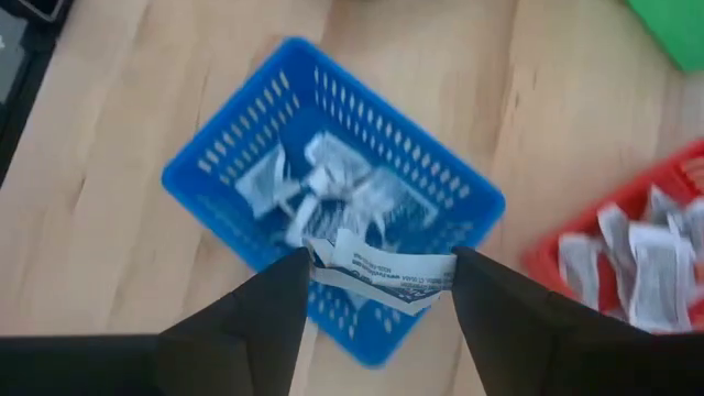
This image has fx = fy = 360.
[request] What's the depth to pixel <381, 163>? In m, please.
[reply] I'd say 0.241 m.
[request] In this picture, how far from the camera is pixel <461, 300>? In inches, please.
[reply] The depth is 3.8 in.
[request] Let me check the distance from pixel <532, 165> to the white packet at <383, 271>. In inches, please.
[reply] My estimate is 7.3 in.
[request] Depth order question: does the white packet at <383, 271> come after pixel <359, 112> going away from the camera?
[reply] nope
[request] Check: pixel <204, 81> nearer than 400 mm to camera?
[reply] yep
